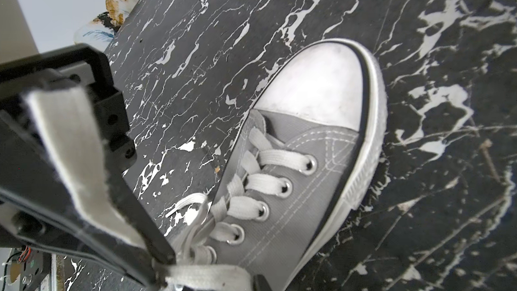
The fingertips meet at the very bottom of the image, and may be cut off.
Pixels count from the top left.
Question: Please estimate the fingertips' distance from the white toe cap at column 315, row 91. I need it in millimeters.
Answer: The fingertips are 102 mm from the white toe cap at column 315, row 91.

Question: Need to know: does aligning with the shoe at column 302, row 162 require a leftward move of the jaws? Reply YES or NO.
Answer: NO

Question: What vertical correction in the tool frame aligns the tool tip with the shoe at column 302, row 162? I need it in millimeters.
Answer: The up/down move of the end effector in its own frame that lines it up with the shoe at column 302, row 162 is 40 mm up.

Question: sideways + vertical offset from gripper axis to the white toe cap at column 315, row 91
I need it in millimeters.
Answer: Aligning the claw with the white toe cap at column 315, row 91 in gripper coordinates takes 44 mm to the right and 68 mm up.

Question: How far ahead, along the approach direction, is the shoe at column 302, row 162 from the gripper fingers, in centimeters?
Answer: Around 3.5 cm to go.

